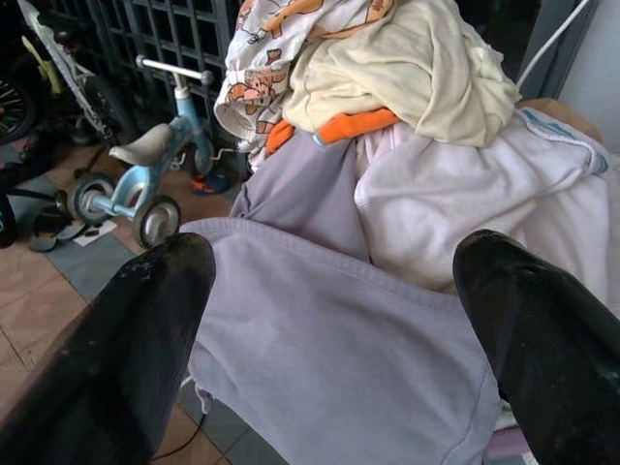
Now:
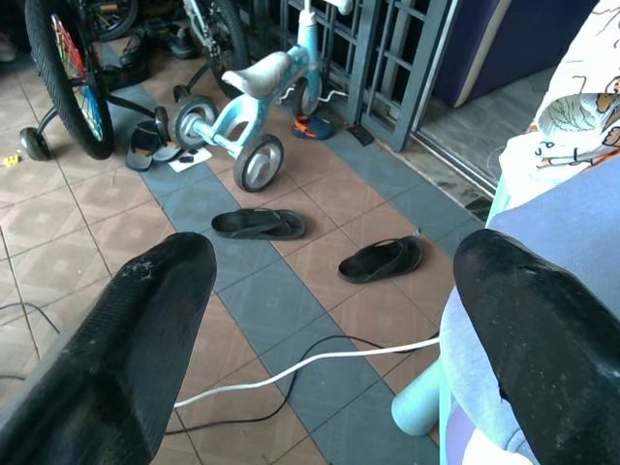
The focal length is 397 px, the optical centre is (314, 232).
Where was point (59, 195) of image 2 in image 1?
out of view
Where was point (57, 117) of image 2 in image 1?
out of view
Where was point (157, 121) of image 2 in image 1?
[58, 204]
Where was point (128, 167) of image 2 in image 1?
[32, 250]
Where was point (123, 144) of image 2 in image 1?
[26, 231]
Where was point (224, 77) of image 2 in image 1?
[110, 153]
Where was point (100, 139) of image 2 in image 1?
[1, 229]
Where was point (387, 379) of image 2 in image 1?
hidden
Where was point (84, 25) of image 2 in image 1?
out of view
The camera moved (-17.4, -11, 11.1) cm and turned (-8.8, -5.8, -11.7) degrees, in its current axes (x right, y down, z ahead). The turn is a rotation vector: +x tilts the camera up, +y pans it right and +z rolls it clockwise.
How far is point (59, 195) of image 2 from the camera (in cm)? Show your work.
Same point in image 1: out of view, so can't triangulate
Depth by eye ≈ 115.6 cm
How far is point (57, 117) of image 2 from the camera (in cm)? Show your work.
Same point in image 1: out of view, so can't triangulate
Depth by eye ≈ 135.5 cm
